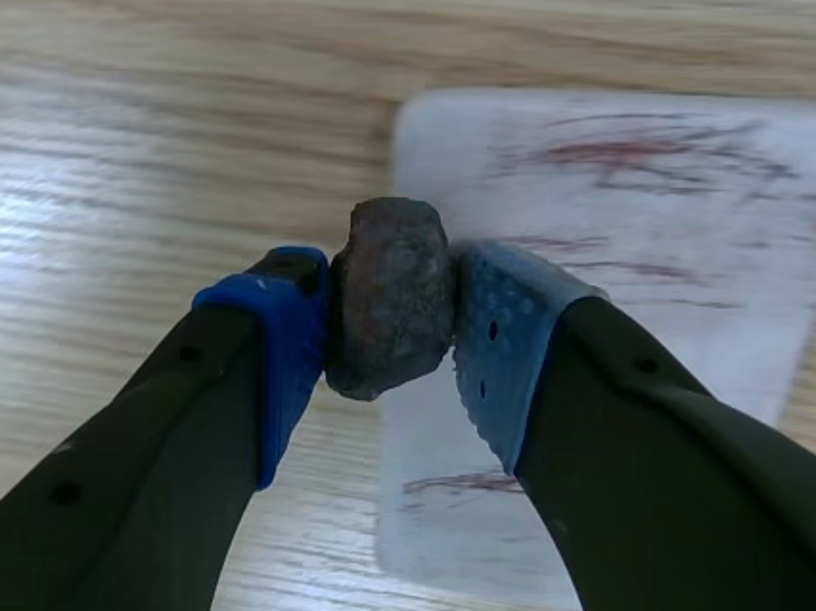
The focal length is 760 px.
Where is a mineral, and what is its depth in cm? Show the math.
Pixel: (387, 295)
Edges: (334, 296), (454, 303)
Size in pixels = sqrt((454 - 334)^2 + (303 - 296)^2) = 120 px
True size: about 2.0 cm
Distance = focal length * true size / size in pixels = 760 * 2.0 / 120 = 12.7 cm
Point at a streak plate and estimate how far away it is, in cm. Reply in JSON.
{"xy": [686, 207], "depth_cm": 10.6}
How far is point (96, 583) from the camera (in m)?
0.065
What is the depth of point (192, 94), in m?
0.125
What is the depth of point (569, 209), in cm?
11.0
